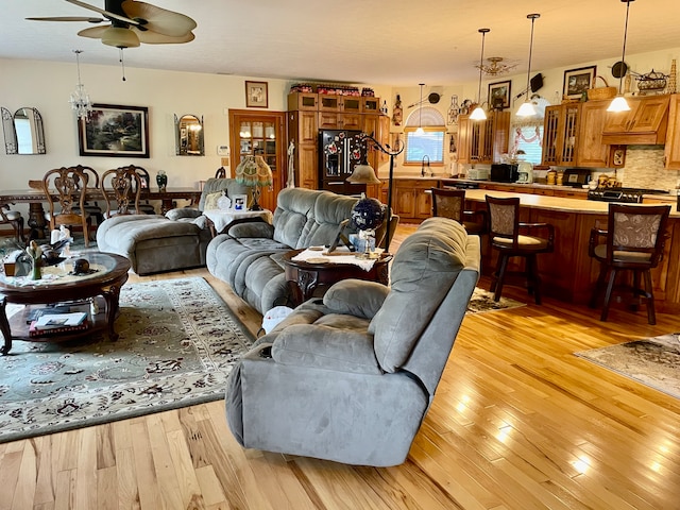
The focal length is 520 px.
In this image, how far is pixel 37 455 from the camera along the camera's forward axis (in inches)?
88.5

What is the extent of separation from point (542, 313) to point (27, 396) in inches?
147

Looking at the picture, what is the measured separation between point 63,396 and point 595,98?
7.04 meters

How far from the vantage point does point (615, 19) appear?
4938 millimetres

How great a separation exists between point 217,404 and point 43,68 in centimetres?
694

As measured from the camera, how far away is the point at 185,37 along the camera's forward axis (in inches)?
150

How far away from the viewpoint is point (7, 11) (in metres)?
4.72

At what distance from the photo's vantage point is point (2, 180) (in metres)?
7.55

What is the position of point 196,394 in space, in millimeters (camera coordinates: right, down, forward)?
(-776, 753, 2795)

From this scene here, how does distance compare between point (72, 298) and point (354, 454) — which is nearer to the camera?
point (354, 454)

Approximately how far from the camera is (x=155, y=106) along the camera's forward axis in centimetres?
824

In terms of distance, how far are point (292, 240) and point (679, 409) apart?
312cm

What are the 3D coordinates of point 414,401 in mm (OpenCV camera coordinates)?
(295, 575, 2041)

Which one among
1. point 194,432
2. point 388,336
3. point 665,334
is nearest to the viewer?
point 388,336

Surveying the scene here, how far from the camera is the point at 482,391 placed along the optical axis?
9.52 feet

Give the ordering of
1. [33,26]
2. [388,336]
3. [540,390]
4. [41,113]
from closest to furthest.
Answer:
[388,336]
[540,390]
[33,26]
[41,113]

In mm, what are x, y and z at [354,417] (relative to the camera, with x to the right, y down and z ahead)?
(58, 651, 2084)

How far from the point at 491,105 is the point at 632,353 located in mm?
6358

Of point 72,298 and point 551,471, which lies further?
point 72,298

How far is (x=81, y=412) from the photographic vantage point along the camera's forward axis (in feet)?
8.51

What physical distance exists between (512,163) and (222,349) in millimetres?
6645

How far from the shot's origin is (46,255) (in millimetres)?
3711

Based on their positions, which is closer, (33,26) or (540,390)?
(540,390)
